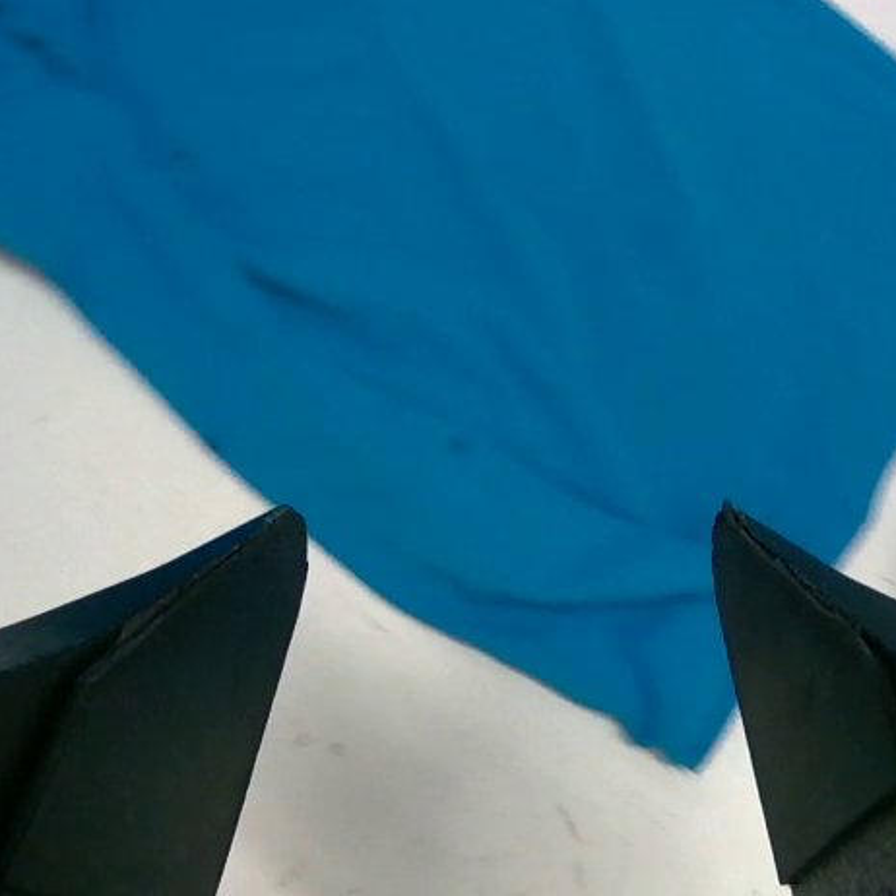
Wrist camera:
The range from the camera to the blue cloth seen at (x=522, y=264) is 0.350 m.
